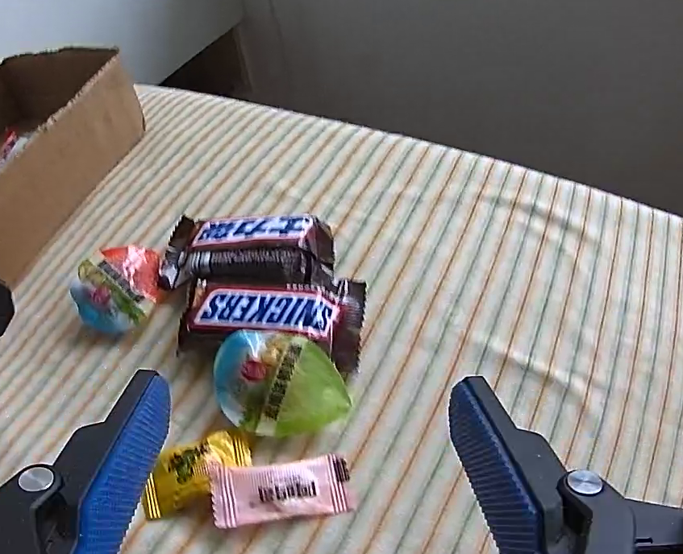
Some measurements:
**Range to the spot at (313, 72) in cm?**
Close to 73.6 cm.

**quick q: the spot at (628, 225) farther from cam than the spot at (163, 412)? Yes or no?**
Yes

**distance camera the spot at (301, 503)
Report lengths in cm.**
Depth: 16.1 cm.

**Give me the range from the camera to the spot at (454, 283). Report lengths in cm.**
It's about 22.0 cm away.

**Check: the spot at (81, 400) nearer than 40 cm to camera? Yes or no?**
Yes

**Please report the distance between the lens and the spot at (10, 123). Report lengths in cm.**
I'd say 34.3 cm.

